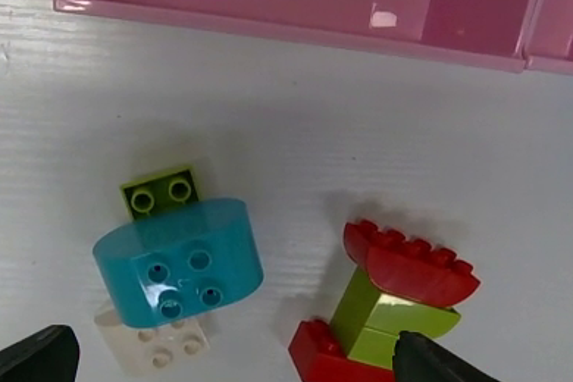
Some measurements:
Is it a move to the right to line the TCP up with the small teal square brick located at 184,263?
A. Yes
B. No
B. No
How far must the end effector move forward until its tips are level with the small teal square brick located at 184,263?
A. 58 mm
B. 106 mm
A. 58 mm
